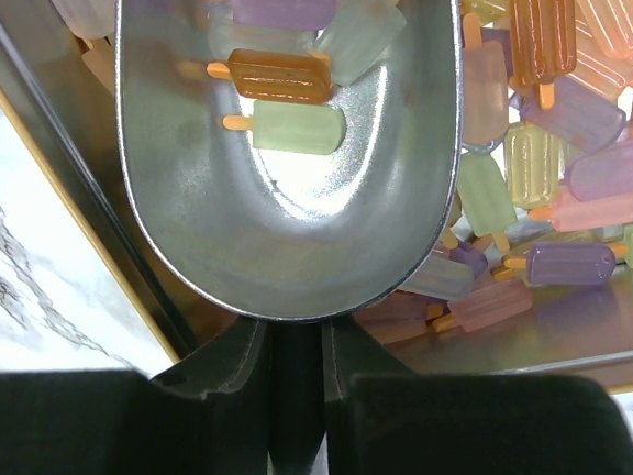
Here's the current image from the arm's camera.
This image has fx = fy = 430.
- 5.5 cm — is the metal scoop at [282, 225] closer than that to the camera?
A. Yes B. No
- B
- How far from the candies at [579, 170] is the point at [478, 119]?
A. 4 cm B. 2 cm
- A
- Of the point at [330, 295] and the candies at [579, 170], which has the smaller depth?
A. the point at [330, 295] B. the candies at [579, 170]
- A
- Tell me how far into the scene the point at [282, 110] sits, measured from the camera.
A. 9 cm B. 13 cm
- B
